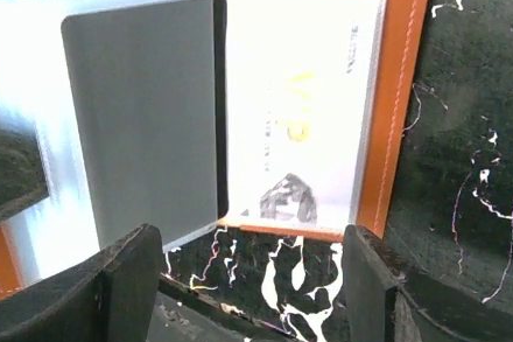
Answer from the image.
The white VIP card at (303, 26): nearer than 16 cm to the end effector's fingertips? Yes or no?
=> Yes.
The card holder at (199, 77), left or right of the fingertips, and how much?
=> Left 1.6 cm.
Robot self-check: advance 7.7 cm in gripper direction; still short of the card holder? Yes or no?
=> No.
